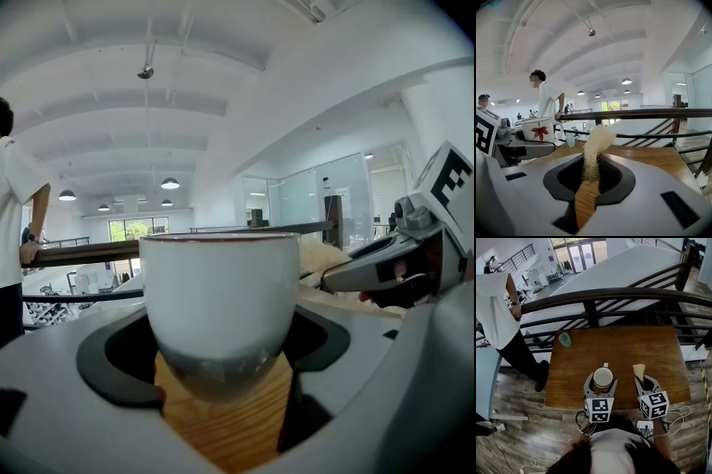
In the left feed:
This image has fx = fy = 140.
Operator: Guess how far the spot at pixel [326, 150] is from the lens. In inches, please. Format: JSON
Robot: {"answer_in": 115.4}
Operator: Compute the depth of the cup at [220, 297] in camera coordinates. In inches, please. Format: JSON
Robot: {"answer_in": 1.8}
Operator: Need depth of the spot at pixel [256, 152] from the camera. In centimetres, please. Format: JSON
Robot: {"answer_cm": 228.4}
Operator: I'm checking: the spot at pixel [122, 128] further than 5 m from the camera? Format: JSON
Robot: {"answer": false}
